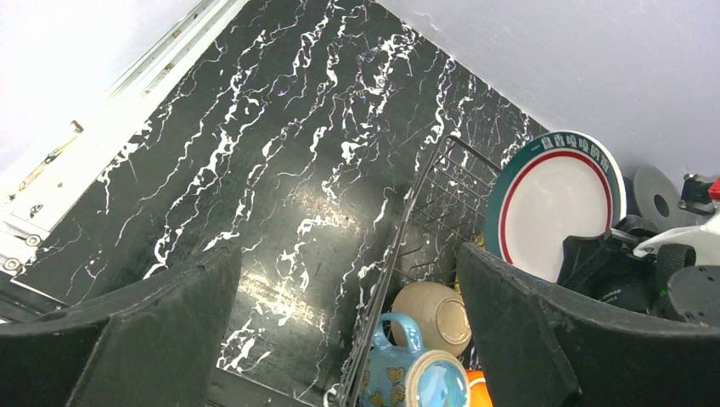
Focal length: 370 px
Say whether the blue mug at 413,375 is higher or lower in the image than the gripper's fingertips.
In the image, the blue mug at 413,375 appears lower than the gripper's fingertips.
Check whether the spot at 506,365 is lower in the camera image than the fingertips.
Yes.
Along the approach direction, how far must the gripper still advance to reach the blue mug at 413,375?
Looks like 2.3 centimeters.
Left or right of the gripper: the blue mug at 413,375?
Hmm, right.
